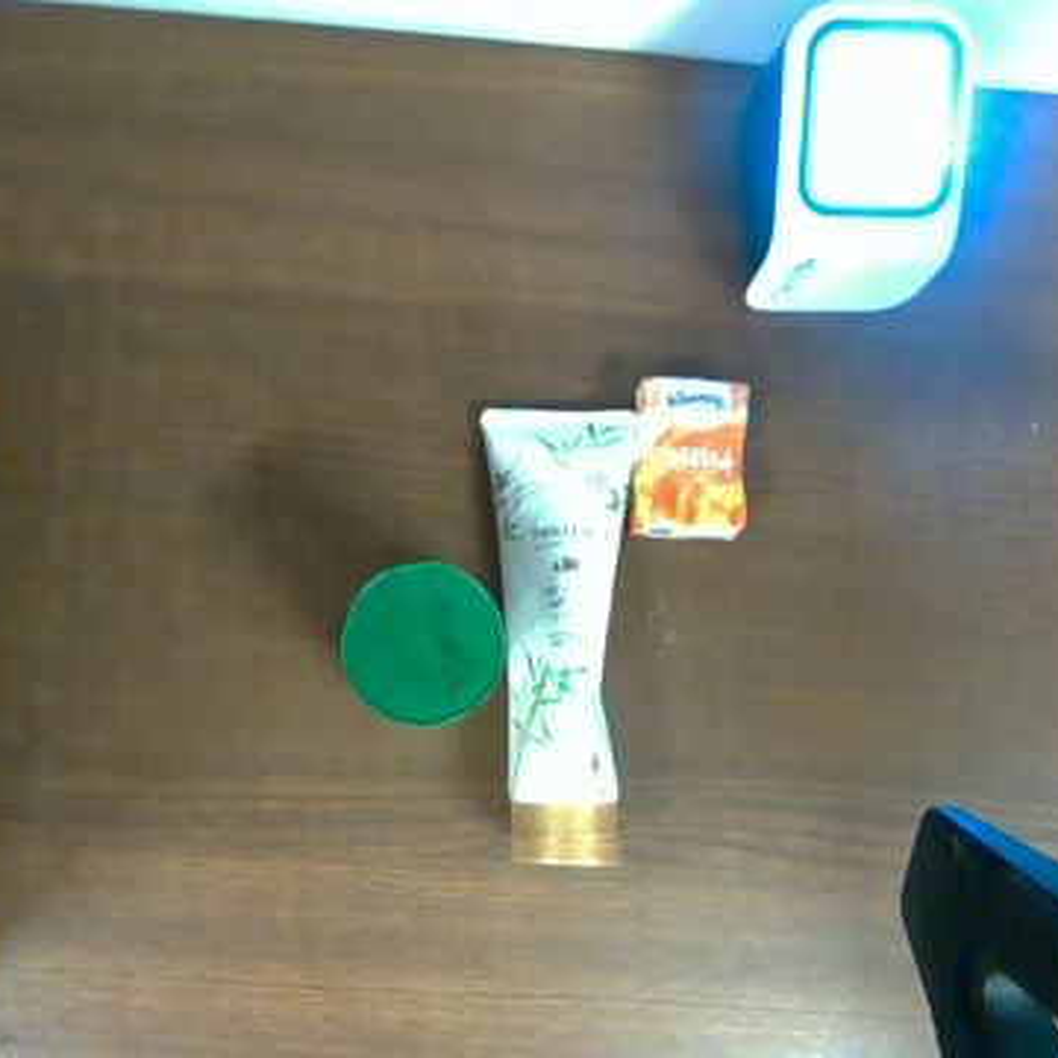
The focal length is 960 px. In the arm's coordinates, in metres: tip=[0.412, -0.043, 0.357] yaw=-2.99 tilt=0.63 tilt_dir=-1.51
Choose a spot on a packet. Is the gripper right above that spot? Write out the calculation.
Packet: pixel (692, 409)
Going straight down, the gripper lands at: (392, 733)
Offset right in the picture: about 0.141 m
Offset up in the picture: about 0.153 m
Picture right, in the arm's axes = (cos(yaw), sin(yaw)) = (cos(-2.99), sin(-2.99)) = (-0.989, -0.151)
Picture up, in the arm's axes = (-sin(yaw), cos(yaw)) = (0.151, -0.989)
Move = offset right * picture right + offset up * picture up = 0.141 * (-0.989, -0.151) + 0.153 * (0.151, -0.989) = (-0.116, -0.173) m
Target = tip + move = (0.412, -0.043) + (-0.116, -0.173) = (0.296, -0.216) m
Length of the move = sqrt((-0.116)^2 + (-0.173)^2) = 0.208 m
Lined up (within 0.02 m)? 0.208 >= 0.02, so no
